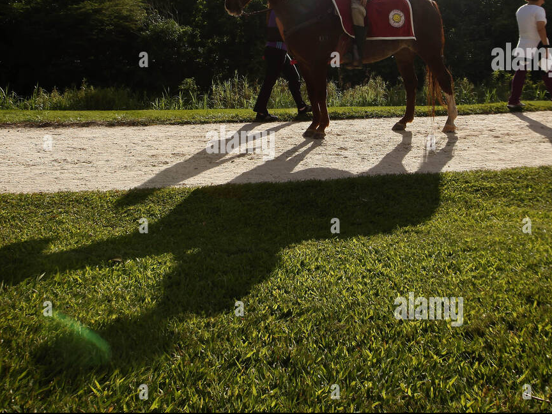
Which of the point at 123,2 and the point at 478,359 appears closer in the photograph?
the point at 478,359

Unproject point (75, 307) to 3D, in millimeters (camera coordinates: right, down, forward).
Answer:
(-1240, 621, 3316)

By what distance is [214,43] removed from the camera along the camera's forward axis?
3235 cm

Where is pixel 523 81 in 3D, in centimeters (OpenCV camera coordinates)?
(470, -240, 1050)

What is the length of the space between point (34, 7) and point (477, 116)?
34376 millimetres

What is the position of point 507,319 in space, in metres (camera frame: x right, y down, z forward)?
(1.33, 0.64, 3.27)

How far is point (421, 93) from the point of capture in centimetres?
1942

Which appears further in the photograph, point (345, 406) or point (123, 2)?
point (123, 2)

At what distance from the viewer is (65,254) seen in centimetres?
423

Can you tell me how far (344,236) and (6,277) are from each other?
9.07 ft

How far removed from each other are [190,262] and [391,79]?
98.4 ft

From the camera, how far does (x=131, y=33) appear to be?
33.8 meters

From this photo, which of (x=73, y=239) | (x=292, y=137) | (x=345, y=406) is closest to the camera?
(x=345, y=406)

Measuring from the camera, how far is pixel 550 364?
2820mm

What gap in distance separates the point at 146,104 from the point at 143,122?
7335 mm

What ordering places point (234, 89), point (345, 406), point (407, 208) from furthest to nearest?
point (234, 89) > point (407, 208) > point (345, 406)

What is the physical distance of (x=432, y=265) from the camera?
411cm

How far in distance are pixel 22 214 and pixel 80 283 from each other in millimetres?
1930

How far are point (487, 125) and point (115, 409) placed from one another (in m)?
8.56

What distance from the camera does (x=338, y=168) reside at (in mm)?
6839

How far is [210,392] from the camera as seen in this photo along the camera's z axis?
2.55m

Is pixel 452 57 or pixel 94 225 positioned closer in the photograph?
pixel 94 225

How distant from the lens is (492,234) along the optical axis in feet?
15.8
